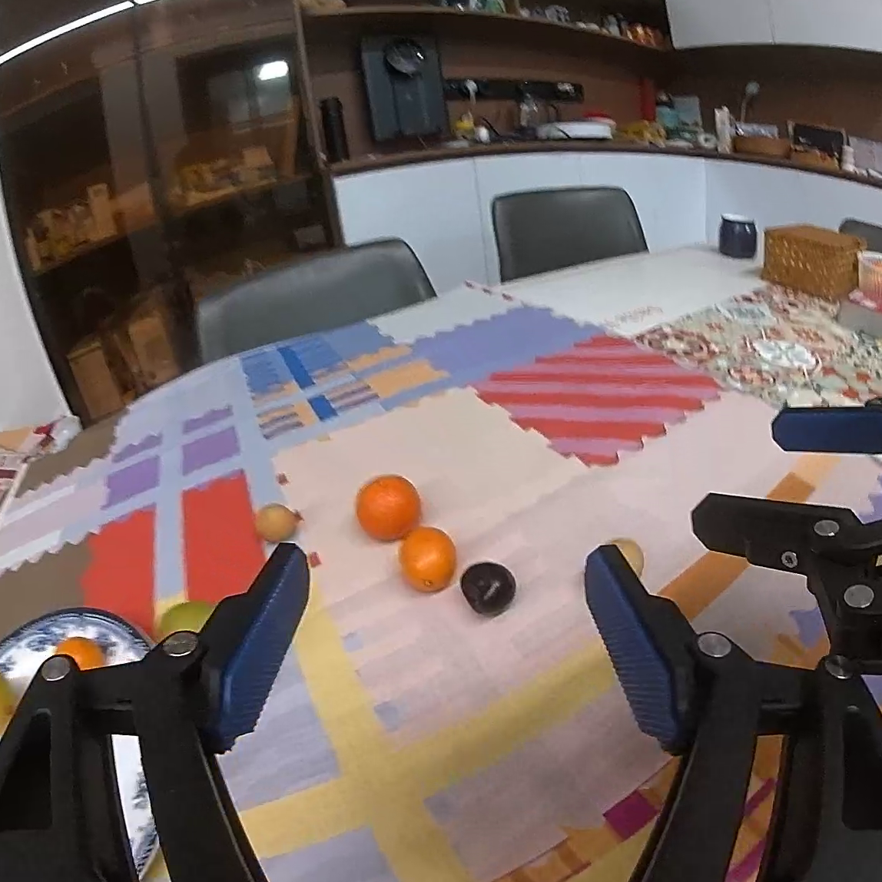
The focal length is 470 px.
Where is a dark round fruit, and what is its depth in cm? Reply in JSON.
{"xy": [488, 584], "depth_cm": 21.7}
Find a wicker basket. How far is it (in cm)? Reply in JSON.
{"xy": [804, 258], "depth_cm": 57.3}
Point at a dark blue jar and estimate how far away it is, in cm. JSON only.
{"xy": [740, 237], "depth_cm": 77.4}
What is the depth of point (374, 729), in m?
0.176
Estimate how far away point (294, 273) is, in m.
0.645
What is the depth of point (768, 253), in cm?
62.9
